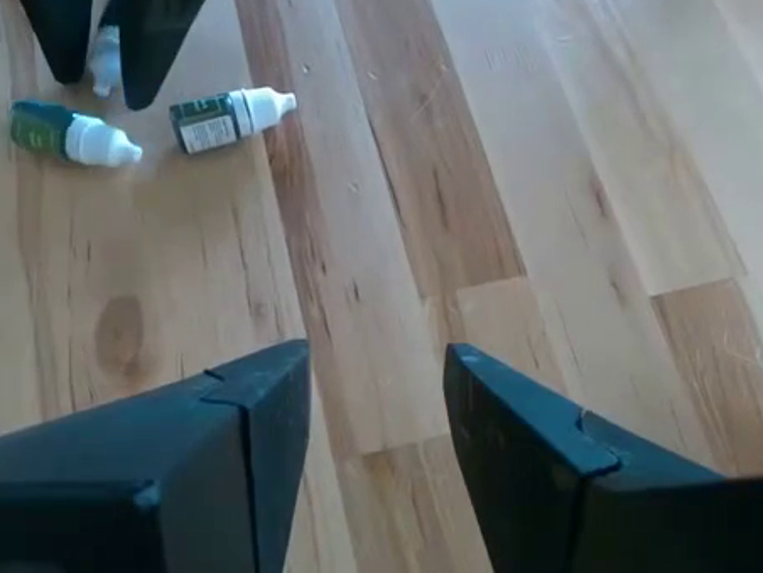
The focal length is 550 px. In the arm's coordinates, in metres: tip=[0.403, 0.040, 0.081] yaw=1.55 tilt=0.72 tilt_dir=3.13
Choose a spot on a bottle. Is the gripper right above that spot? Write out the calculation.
Bottle: at (227, 117)
Going straight down, the gripper lands at: (366, 410)
Gap right in the picture ~ -0.053 m
Gap up in the picture ~ 0.108 m
Picture right, in the arm's axes = (cos(yaw), sin(yaw)) = (cos(1.55), sin(1.55)) = (0.021, 1.000)
Picture up, in the arm's axes = (-sin(yaw), cos(yaw)) = (-1.000, 0.021)
Move = gap right * picture right + gap up * picture up = -0.053 * (0.021, 1.000) + 0.108 * (-1.000, 0.021) = (-0.109, -0.051) m
Goal = tip + move = (0.403, 0.040) + (-0.109, -0.051) = (0.294, -0.011) m
Distance to move = sqrt((-0.109)**2 + (-0.051)**2) = 0.120 m
Lined up (within 0.02 m)? 0.120 >= 0.02, so no
